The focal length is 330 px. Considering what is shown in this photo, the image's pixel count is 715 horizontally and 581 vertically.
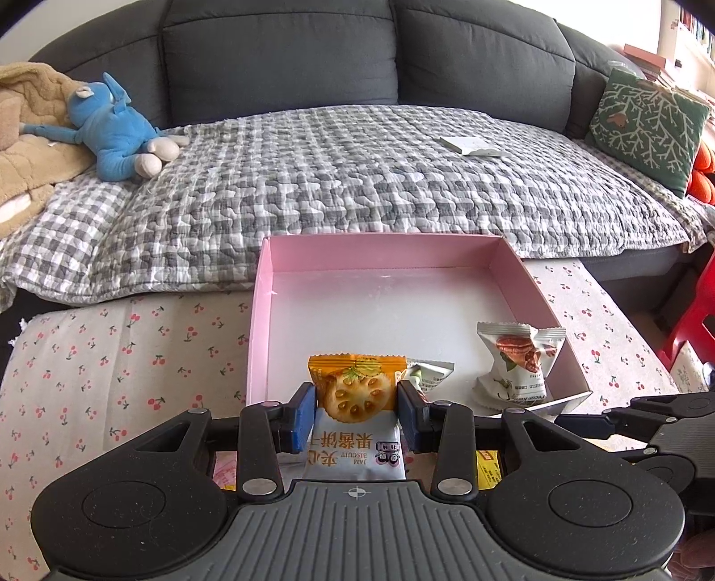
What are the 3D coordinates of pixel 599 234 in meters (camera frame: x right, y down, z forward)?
(0.366, -0.113, 0.401)

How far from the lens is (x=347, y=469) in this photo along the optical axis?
0.13m

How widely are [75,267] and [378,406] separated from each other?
41.3 cm

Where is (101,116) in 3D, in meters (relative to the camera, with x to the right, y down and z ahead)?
(-0.489, -0.367, 0.412)

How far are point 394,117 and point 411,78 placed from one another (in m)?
0.23

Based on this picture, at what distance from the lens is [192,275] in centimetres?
31.5

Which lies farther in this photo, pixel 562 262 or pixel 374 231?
pixel 562 262

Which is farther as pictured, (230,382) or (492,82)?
(492,82)

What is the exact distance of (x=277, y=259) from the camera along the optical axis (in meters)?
0.32

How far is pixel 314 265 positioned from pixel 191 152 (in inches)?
15.08

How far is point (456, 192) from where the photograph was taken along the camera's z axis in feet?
1.21

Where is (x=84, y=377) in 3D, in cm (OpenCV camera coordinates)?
(-27.0, 6.8, 24.2)

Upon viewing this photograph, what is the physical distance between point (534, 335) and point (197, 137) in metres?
0.67

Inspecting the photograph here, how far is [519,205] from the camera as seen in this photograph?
0.38 m

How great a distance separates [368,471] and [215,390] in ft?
0.57

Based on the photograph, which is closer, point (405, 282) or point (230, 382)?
point (230, 382)

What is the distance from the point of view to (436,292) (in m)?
0.33

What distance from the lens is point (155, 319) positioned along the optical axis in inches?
11.81

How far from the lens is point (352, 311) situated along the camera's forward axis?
308 mm

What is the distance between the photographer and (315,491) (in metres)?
0.06

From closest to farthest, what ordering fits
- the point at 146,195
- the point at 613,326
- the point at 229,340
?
the point at 229,340 → the point at 613,326 → the point at 146,195

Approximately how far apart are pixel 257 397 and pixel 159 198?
0.32 meters

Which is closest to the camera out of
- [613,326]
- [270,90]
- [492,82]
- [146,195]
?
[613,326]
